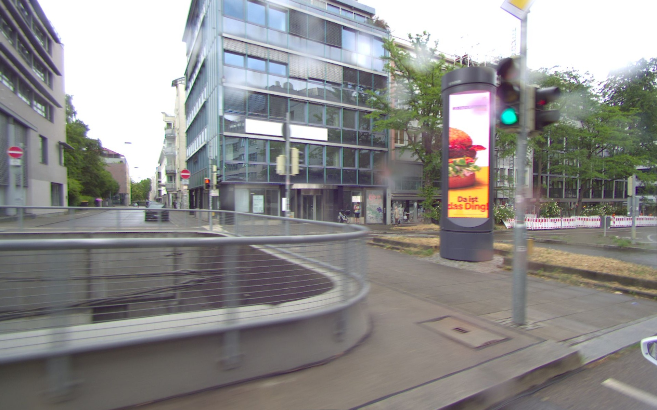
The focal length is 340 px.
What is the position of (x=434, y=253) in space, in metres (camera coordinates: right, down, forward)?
(3.05, 1.31, 9.98)

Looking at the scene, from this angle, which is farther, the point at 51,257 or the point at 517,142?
the point at 51,257

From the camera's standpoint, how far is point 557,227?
104 feet

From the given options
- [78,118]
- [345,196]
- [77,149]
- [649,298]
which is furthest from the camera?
[78,118]

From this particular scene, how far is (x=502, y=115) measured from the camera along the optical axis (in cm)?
420

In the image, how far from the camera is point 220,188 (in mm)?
22825

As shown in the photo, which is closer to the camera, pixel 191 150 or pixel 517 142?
pixel 517 142

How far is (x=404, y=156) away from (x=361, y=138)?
5116 mm

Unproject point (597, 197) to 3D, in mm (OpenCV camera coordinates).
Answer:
(39077, -1447, 49375)

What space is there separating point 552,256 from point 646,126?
4852 cm

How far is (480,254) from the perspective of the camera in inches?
356

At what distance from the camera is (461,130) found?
9.24m

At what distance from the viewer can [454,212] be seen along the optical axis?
9.39 metres

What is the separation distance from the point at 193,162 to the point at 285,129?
2398 centimetres

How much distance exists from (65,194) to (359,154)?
3167cm

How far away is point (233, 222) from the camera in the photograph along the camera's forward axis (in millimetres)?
9439

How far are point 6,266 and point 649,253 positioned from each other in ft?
64.5

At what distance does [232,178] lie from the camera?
22.6 metres

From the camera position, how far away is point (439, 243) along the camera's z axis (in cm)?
954

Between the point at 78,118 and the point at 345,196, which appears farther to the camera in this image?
the point at 78,118

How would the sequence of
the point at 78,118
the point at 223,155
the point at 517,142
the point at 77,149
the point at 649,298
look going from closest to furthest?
1. the point at 517,142
2. the point at 649,298
3. the point at 223,155
4. the point at 77,149
5. the point at 78,118

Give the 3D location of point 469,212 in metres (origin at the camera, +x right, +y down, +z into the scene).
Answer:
(3.79, 0.13, 9.23)

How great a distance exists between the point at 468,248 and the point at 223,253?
6428mm
